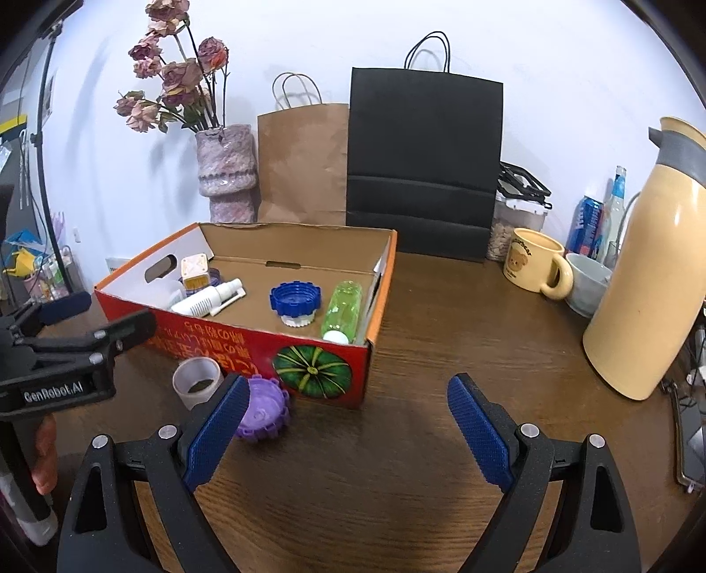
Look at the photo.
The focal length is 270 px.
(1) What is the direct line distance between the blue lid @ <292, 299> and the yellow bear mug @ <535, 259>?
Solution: Somewhere around 34.5 centimeters.
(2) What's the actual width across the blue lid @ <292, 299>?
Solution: 5.2 centimeters wide.
